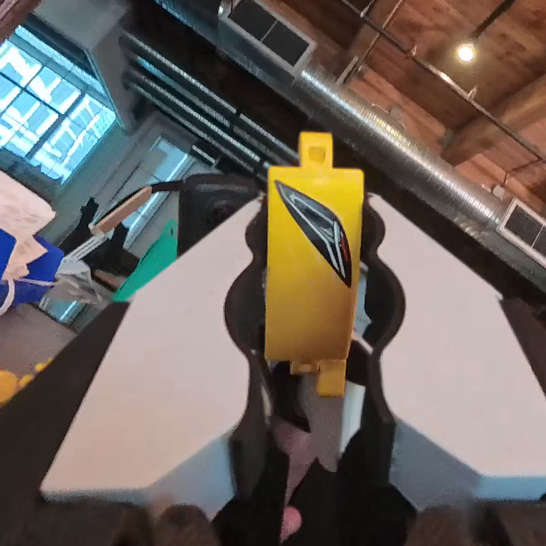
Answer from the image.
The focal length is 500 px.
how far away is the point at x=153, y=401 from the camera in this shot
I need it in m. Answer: 0.078 m
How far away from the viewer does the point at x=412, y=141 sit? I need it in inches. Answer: 156.1 in
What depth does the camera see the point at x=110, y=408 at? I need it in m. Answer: 0.077 m
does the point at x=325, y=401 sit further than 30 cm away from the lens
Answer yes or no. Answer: no
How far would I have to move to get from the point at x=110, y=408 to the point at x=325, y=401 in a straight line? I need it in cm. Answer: 14.6 cm
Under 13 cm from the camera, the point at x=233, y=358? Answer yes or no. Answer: yes
